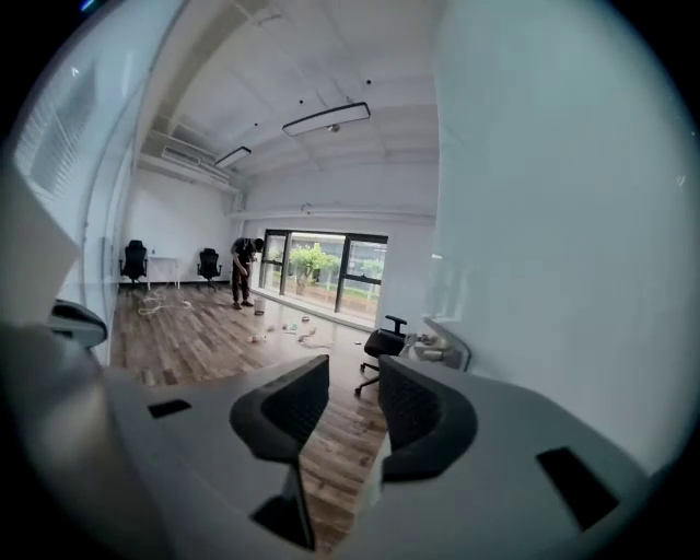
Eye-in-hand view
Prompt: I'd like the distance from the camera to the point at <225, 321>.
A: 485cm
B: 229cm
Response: B

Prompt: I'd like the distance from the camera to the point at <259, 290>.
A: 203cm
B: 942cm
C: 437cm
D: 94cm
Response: C

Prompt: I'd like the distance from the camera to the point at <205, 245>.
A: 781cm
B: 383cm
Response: B

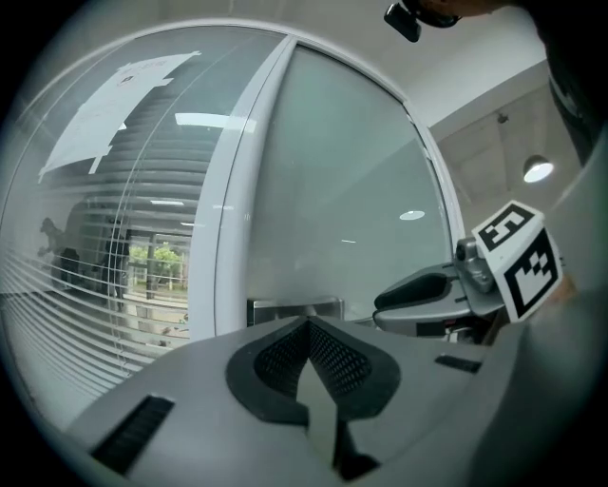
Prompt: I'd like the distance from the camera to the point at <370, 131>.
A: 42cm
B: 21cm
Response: A

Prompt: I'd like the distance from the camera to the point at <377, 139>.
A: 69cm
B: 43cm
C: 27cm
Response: B

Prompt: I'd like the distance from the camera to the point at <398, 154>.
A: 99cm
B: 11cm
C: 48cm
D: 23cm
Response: C

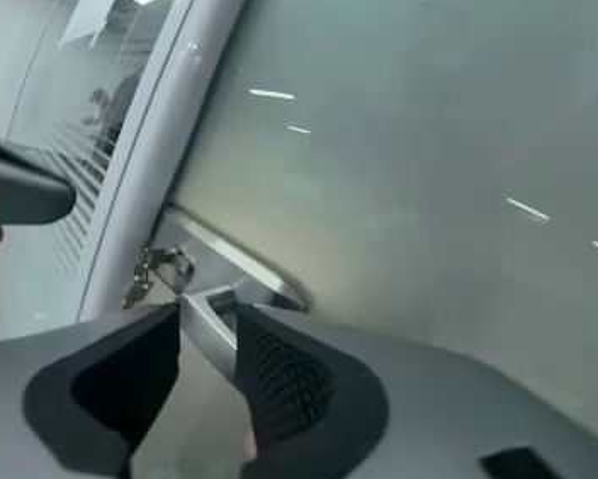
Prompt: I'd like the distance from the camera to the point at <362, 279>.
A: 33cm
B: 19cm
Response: B

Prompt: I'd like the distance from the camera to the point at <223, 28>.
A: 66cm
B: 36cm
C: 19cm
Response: C

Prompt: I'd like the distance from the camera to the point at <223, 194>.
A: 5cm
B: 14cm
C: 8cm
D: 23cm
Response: D

